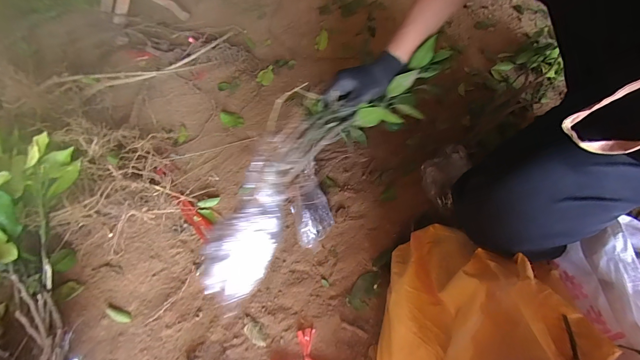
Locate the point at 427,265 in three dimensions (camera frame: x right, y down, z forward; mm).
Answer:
(181, 144, 487)

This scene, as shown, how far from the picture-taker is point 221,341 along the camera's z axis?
0.54 meters

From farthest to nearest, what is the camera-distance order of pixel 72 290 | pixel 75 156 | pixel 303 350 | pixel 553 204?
pixel 75 156, pixel 72 290, pixel 303 350, pixel 553 204

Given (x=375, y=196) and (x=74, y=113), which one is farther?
(x=74, y=113)

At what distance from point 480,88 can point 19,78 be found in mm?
1175

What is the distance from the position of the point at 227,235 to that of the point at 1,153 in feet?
1.75

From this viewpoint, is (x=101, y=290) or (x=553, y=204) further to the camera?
(x=101, y=290)

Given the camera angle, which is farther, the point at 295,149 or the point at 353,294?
the point at 353,294

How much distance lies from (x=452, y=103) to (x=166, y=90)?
862mm

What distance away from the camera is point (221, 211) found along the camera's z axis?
68.9cm

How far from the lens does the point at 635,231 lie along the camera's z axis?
0.44 metres

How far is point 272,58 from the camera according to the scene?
1.01 metres

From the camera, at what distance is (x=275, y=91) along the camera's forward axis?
0.90 metres

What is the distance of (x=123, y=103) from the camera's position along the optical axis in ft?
2.70

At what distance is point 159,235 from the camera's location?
657 millimetres

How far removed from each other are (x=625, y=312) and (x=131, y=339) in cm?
75.3

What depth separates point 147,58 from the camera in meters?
0.99

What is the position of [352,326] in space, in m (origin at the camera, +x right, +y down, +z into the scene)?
(0.061, 0.270, 0.531)

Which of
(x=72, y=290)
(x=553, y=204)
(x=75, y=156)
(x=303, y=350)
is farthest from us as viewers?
(x=75, y=156)

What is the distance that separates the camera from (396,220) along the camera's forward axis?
0.63m

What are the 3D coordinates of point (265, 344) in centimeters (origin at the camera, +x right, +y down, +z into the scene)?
(-10.0, 30.3, 53.2)

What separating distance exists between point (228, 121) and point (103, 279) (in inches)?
18.75

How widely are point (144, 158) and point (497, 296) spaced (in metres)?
0.77
